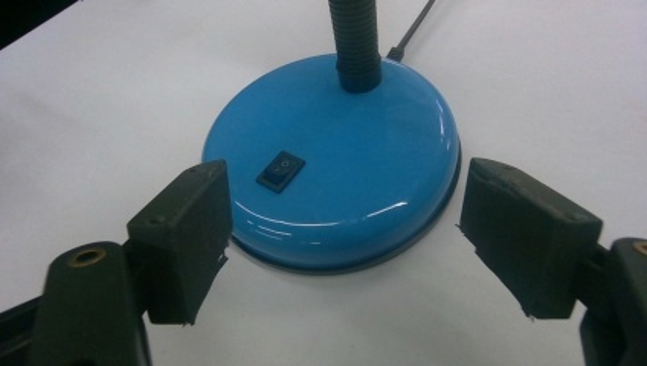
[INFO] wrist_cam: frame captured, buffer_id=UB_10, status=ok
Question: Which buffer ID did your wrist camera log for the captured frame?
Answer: The logged buffer ID was UB_10.

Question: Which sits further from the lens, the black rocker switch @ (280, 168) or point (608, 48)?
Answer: Point (608, 48).

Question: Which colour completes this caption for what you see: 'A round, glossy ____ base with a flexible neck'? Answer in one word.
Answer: Blue

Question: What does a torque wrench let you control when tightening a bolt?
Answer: The amount of torque applied

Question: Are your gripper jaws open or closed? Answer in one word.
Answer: Open

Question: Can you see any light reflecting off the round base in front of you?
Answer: Yes, there are bright reflections on its glossy surface.

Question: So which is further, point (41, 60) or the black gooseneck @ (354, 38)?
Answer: Point (41, 60).

